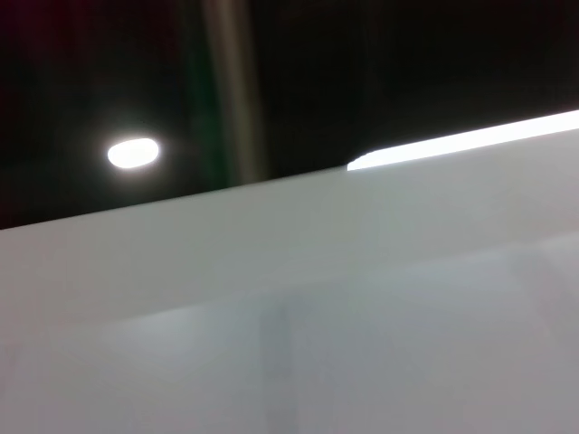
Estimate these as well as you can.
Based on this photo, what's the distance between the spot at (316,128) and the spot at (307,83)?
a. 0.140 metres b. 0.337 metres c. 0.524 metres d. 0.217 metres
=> a.
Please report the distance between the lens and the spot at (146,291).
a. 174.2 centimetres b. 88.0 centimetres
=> b.
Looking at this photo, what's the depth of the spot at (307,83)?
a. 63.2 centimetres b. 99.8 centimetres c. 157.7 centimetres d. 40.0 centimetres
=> c.
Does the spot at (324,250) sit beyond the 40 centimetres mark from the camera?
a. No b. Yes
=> b.
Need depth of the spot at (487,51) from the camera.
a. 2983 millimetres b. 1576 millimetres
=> b.
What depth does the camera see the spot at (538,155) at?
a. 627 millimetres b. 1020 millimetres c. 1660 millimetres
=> b.
